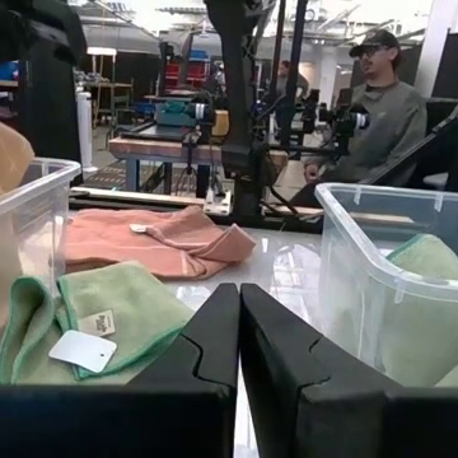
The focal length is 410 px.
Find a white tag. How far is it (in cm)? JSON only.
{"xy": [80, 349], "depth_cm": 35.7}
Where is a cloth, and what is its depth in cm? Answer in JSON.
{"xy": [177, 242], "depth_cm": 63.9}
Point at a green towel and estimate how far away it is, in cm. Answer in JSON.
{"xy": [117, 288], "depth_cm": 43.0}
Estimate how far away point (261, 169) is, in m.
0.73
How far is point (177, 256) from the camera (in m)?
0.60
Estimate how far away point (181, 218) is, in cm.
70.8
